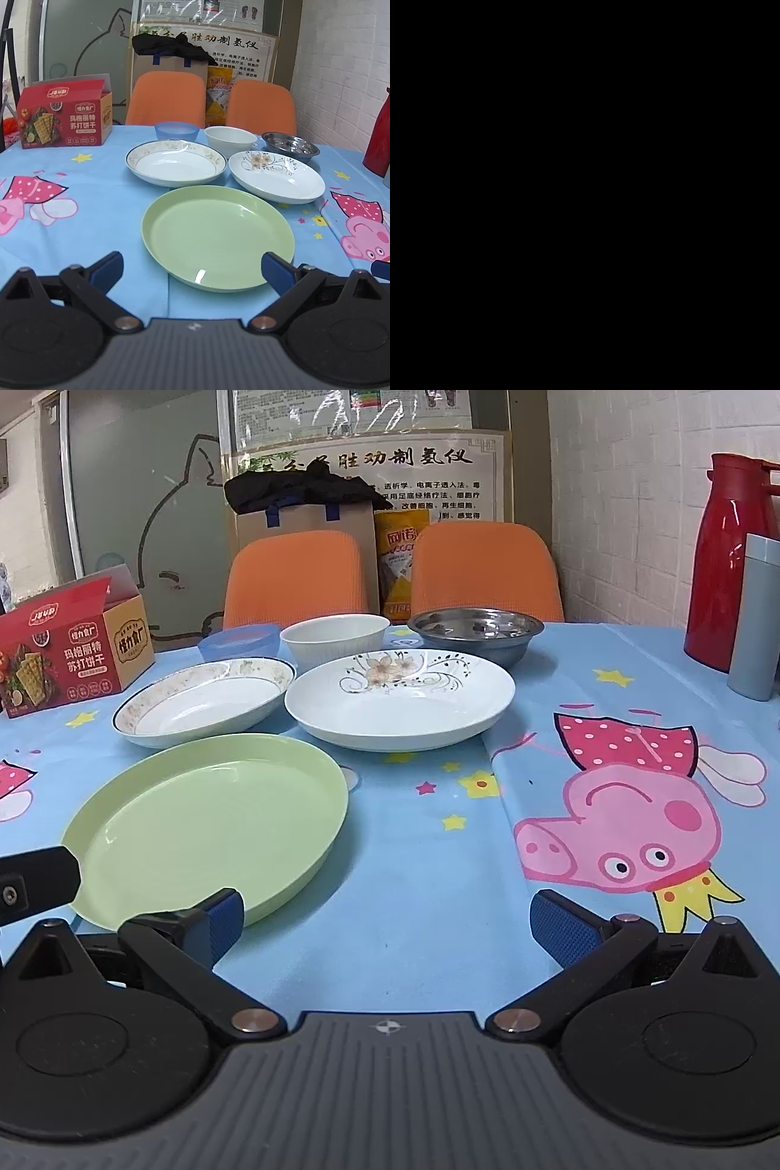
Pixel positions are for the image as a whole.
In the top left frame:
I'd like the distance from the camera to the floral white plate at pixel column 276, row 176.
About 43.5 cm from the camera.
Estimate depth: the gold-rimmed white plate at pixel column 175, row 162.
44.2 cm from the camera.
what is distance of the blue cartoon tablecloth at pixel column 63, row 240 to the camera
It's 24.1 cm away.
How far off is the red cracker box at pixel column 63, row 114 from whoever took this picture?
It's 44.1 cm away.
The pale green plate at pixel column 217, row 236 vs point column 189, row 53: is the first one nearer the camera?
Yes
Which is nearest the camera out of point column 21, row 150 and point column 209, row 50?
Point column 21, row 150 is the nearer one.
